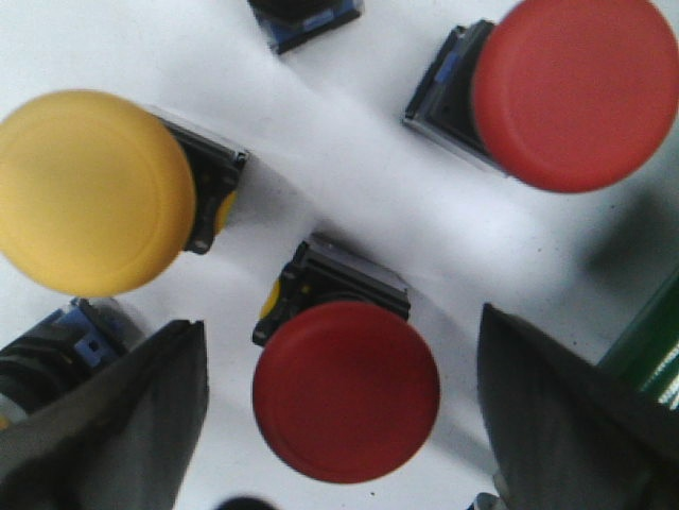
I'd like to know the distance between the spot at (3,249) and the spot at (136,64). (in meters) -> That's roughly 0.087 meters.
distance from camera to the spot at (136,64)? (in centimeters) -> It's about 16.3 centimeters away.
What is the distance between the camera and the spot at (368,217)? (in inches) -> Maybe 6.9 inches.
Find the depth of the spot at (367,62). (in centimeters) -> Roughly 16.7 centimeters from the viewpoint.
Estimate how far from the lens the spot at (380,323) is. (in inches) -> 4.1 inches or so.
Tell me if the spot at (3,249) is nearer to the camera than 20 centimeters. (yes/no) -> yes
